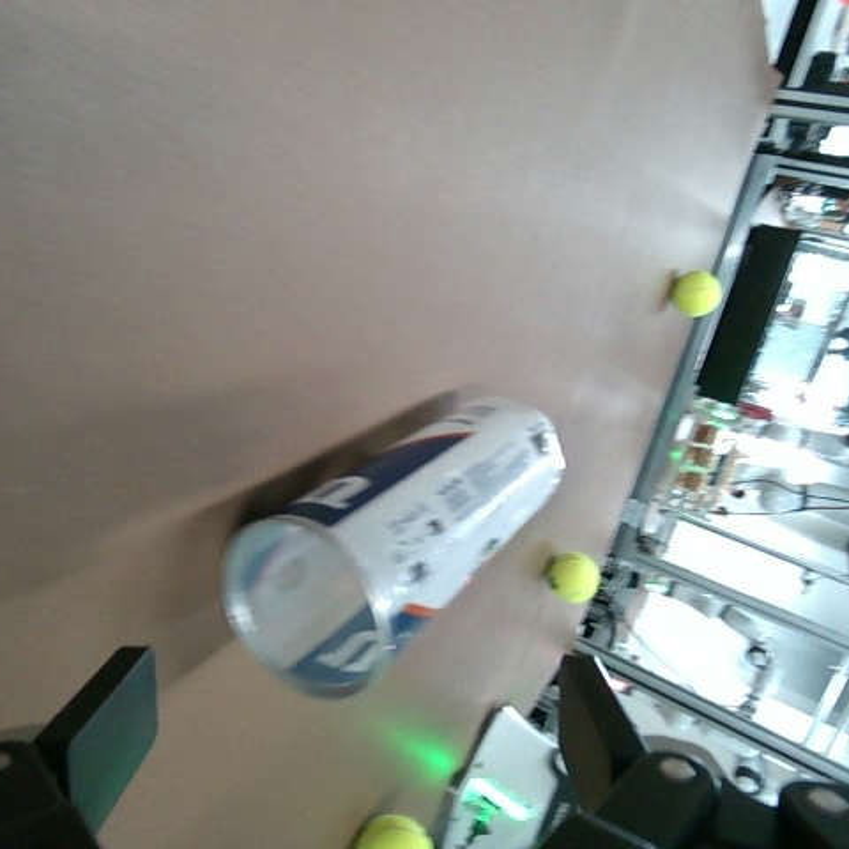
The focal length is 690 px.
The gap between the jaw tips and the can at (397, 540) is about 10 cm.
